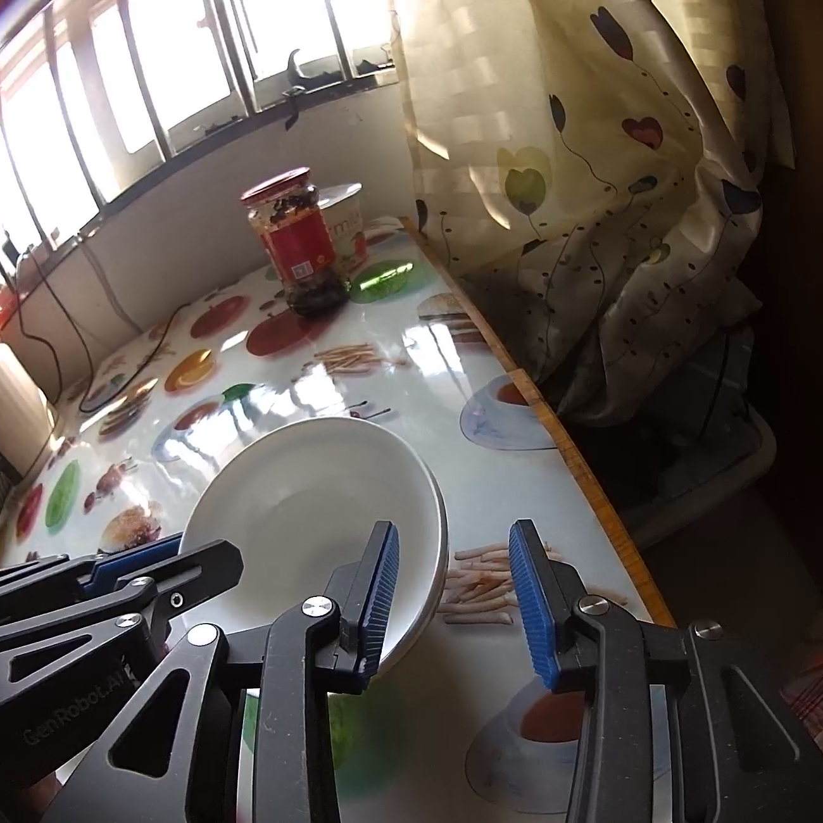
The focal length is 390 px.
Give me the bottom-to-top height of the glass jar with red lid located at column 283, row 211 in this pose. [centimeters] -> I'd say 12.7 cm.
